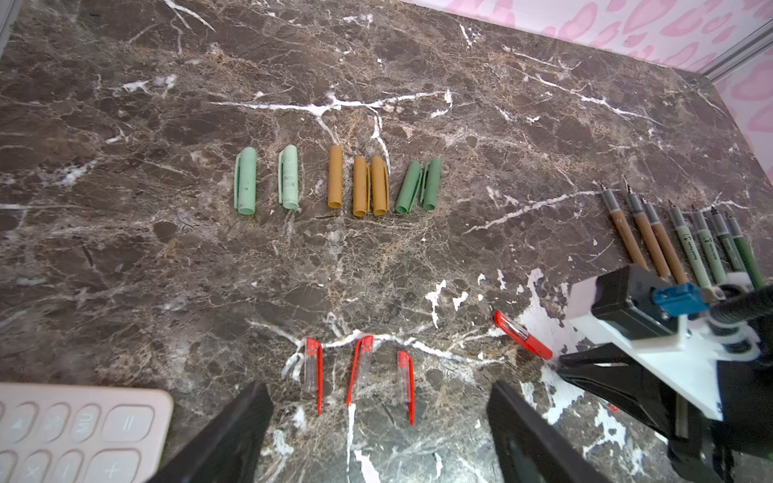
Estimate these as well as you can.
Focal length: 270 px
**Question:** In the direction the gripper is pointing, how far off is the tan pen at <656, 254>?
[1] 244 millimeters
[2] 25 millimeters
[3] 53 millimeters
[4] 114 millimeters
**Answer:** 1

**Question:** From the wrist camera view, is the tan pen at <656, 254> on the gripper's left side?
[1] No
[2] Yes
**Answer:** 1

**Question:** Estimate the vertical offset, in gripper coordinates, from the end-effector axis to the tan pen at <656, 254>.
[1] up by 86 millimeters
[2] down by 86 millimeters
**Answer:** 2

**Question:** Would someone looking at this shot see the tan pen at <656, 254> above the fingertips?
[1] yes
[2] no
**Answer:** 1

